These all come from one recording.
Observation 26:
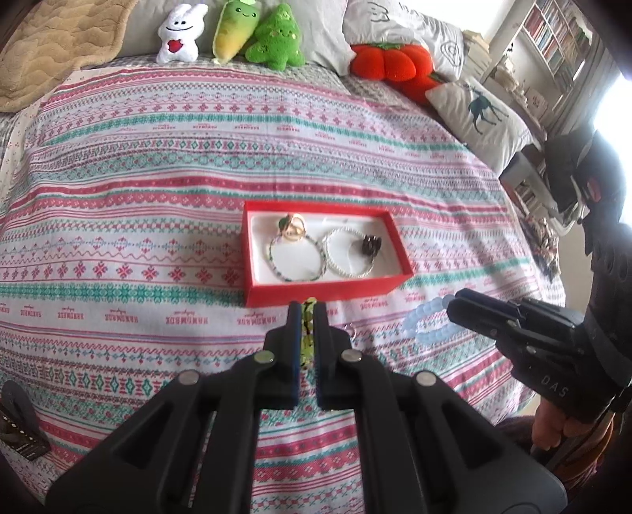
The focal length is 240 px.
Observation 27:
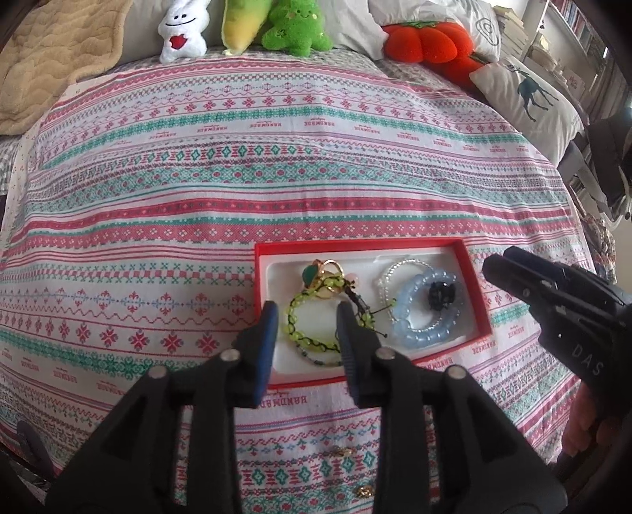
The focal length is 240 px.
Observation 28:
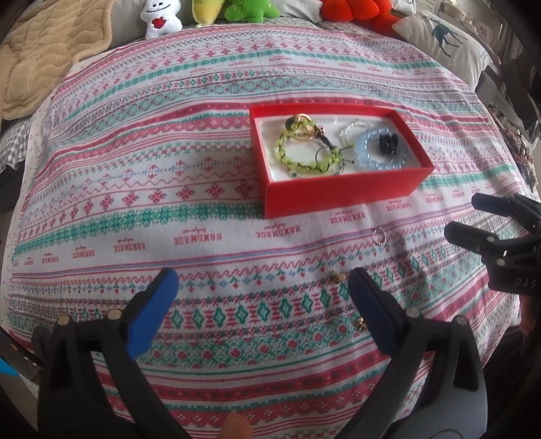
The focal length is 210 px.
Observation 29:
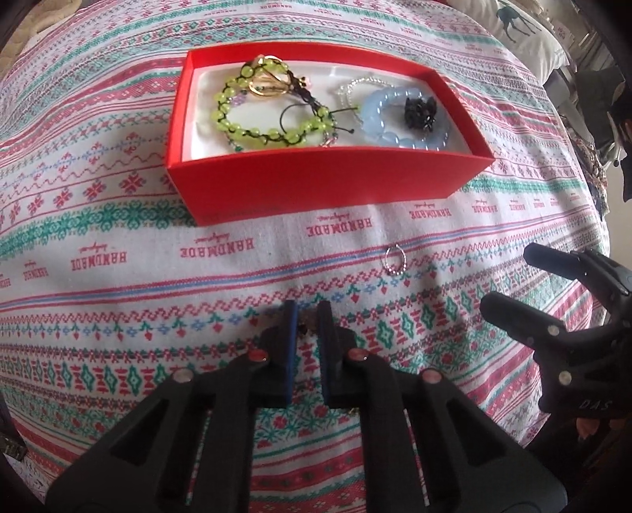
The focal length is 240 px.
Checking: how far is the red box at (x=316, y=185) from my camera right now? Approximately 11 cm
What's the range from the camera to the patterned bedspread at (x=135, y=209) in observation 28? Approximately 17 cm
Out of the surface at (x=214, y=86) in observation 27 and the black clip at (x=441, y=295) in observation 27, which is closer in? The black clip at (x=441, y=295) in observation 27
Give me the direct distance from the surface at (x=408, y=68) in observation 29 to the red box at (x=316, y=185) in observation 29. Approximately 13 cm
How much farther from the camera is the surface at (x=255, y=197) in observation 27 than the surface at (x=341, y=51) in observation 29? 11 cm
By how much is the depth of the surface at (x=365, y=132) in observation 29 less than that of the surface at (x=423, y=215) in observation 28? 7 cm
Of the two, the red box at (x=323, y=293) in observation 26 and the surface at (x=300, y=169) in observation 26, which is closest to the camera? The red box at (x=323, y=293) in observation 26
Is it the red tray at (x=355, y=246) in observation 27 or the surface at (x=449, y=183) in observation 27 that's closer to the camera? The red tray at (x=355, y=246) in observation 27
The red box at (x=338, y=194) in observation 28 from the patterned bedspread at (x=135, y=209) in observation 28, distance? Approximately 18 cm
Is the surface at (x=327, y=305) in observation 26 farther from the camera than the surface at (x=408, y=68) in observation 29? Yes
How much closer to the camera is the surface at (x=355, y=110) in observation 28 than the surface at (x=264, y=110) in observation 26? 18 cm
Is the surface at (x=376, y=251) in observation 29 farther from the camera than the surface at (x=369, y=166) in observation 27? No
